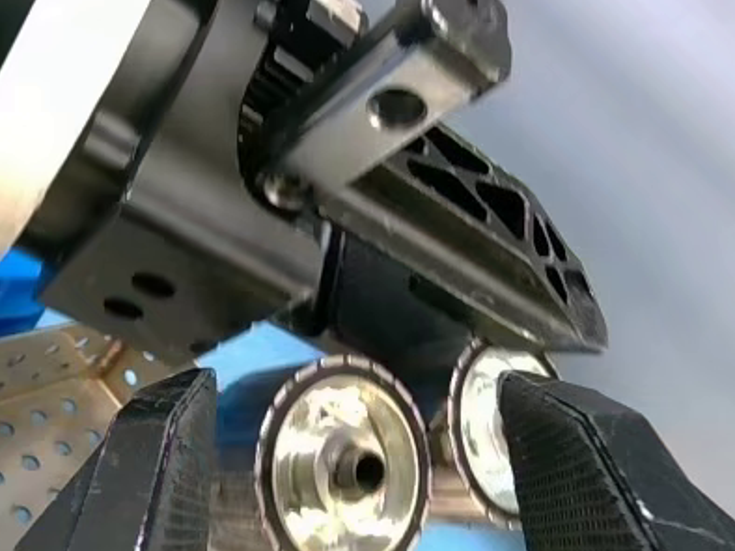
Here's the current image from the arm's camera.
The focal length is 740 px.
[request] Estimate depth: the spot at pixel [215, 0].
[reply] ~9.7 cm
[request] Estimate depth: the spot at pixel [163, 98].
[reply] ~9.4 cm
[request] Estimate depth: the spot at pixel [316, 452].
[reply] ~12.4 cm
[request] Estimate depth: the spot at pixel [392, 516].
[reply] ~13.0 cm
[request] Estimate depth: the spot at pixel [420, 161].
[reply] ~12.1 cm
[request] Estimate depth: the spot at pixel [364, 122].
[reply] ~9.7 cm
